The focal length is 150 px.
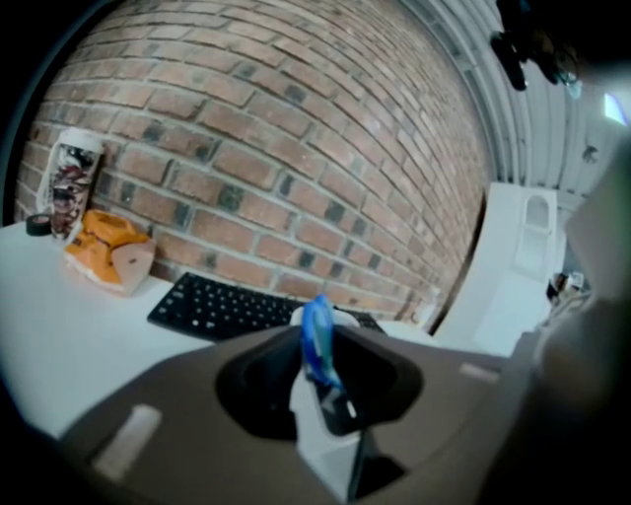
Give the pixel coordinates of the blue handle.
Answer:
(315, 340)

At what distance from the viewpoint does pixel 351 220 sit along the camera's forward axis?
1.050ft

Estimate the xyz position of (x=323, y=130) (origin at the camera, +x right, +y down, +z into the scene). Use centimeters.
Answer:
(1.4, -23.5, 23.8)

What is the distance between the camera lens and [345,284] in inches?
14.54

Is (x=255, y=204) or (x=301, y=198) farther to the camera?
(x=301, y=198)

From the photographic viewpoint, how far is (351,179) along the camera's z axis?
0.954ft

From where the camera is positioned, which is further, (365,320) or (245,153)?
(365,320)

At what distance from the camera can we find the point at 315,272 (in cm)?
32.1

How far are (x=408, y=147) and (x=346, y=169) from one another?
240mm

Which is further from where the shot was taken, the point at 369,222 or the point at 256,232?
the point at 369,222

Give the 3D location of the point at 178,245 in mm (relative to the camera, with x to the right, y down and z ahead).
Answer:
(-233, -14, 199)

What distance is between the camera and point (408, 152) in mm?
333

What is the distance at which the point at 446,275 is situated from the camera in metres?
0.693

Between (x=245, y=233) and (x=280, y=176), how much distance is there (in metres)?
0.116

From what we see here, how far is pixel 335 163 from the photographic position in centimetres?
26.8

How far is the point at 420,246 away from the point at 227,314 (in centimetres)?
58.6

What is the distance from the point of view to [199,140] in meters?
0.166

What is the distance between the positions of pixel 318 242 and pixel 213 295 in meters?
0.213
